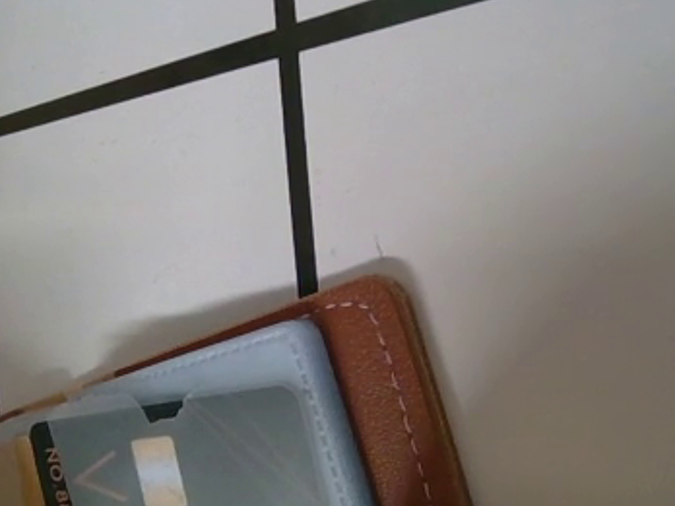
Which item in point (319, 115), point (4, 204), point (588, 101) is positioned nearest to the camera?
point (588, 101)

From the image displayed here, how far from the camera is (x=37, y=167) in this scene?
0.154 m

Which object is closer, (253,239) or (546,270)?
(546,270)

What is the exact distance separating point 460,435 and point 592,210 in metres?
0.033

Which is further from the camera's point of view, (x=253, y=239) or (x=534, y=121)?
(x=253, y=239)

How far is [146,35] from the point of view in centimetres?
12.9

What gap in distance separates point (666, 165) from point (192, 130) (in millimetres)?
73

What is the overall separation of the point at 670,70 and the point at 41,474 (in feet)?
0.398

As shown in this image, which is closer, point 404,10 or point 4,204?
point 404,10

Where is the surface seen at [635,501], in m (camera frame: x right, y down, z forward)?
(0.032, 0.027, 0.081)

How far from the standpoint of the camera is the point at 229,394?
10.8 cm

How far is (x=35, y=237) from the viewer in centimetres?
15.7

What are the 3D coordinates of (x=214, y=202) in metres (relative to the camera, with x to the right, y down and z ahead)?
(-0.019, -0.008, 0.121)

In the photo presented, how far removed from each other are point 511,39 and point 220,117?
0.049 m

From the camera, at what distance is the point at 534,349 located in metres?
0.088

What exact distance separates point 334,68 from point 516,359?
45 mm

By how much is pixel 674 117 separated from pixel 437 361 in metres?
0.040

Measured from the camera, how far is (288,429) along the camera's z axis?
4.02 inches

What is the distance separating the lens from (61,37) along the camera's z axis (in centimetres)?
14.5

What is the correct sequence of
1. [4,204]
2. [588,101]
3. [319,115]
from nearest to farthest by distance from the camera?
[588,101]
[319,115]
[4,204]

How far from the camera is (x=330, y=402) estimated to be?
9.9 cm

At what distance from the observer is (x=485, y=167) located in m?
0.090

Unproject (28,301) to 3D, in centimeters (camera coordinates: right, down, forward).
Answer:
(-6.4, 1.0, 16.1)
